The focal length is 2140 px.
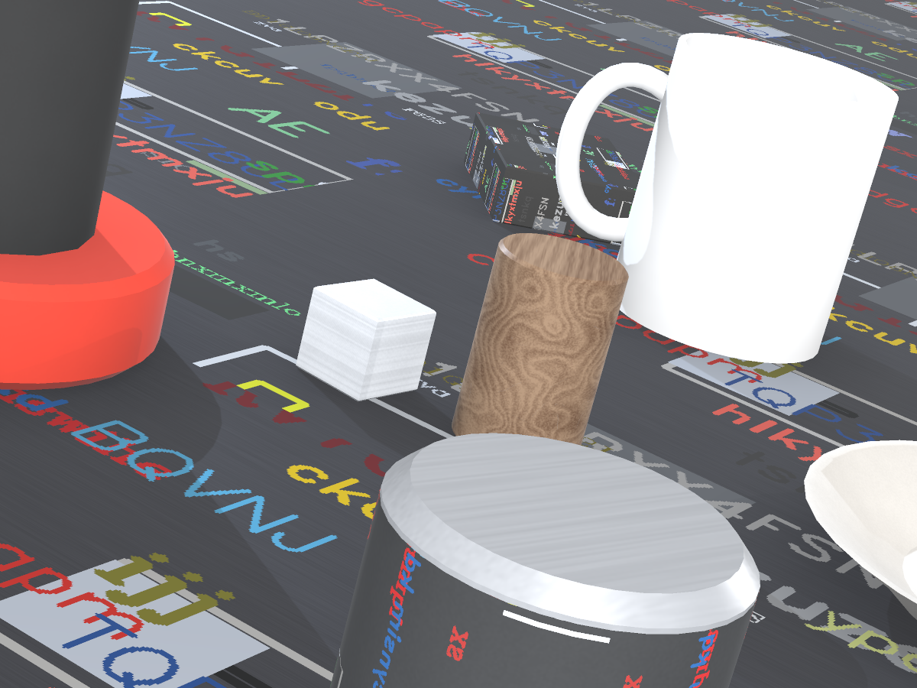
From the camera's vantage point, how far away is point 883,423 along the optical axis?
82.6cm

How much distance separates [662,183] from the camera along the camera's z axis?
85.7 centimetres

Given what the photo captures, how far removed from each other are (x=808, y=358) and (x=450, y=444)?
524 mm

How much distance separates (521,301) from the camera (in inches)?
26.71

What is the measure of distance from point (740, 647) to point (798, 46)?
1275 mm

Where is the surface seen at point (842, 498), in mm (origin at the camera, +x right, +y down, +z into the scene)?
(124, 50, 693)

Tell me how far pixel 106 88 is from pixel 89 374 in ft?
0.29

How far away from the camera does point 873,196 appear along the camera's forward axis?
46.57 inches

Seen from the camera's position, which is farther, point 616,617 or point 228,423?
point 228,423

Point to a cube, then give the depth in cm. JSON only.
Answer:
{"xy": [365, 339], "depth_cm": 70.9}

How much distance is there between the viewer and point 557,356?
681 mm

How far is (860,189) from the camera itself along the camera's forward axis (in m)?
0.85

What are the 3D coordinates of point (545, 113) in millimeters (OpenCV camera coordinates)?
(48, -127, 1180)

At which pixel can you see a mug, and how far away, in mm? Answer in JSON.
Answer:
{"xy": [738, 192], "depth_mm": 835}

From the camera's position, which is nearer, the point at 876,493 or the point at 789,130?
the point at 876,493

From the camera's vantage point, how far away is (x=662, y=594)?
337mm

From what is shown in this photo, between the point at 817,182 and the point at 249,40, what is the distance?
434 mm

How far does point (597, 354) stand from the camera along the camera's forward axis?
0.69m

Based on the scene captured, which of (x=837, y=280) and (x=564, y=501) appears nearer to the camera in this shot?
(x=564, y=501)
